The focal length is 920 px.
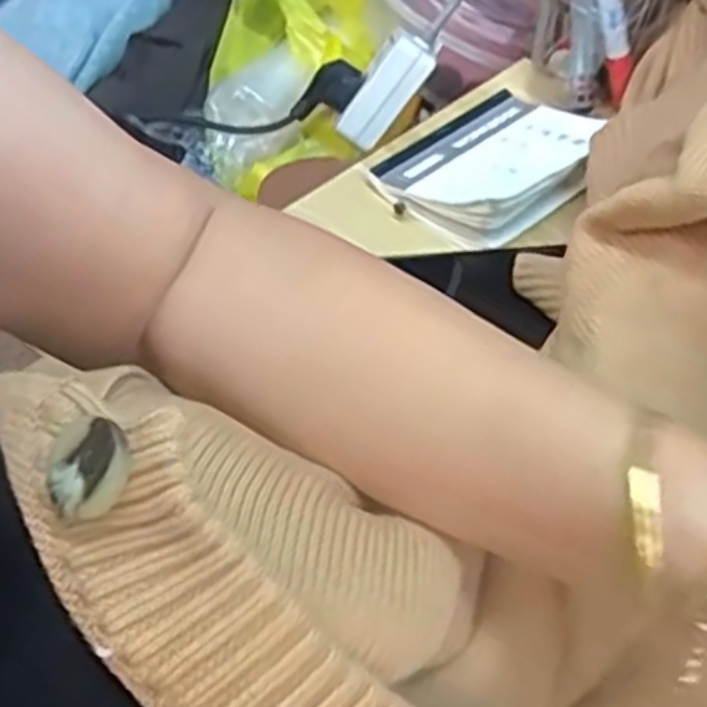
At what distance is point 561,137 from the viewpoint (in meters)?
0.60

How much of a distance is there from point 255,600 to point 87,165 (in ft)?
0.47

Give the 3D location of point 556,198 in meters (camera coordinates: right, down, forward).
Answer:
(0.127, -0.098, 0.584)

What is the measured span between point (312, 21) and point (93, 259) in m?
0.50

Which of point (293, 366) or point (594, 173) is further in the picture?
point (594, 173)

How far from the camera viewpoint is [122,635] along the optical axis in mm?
234

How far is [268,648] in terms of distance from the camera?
23.4 cm

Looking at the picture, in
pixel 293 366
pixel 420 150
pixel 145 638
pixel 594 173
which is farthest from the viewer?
pixel 420 150

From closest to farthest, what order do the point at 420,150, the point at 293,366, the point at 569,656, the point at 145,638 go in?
the point at 145,638, the point at 293,366, the point at 569,656, the point at 420,150

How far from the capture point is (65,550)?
0.796 ft

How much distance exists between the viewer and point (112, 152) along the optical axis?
295 millimetres

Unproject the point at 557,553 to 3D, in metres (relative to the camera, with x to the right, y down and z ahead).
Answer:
(0.055, 0.054, 0.253)

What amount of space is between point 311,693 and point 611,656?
0.429 ft

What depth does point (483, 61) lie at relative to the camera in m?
0.72

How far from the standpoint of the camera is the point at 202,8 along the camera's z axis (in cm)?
82.4

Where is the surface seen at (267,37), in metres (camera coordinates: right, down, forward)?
(-0.073, -0.265, 0.769)

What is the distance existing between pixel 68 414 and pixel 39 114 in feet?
0.31

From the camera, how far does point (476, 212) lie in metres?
0.54

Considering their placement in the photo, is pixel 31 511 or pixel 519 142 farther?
pixel 519 142

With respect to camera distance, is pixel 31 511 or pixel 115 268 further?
pixel 115 268

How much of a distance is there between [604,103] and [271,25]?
11.24 inches

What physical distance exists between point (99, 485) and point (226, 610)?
0.04 metres

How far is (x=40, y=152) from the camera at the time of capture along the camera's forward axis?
0.27 m
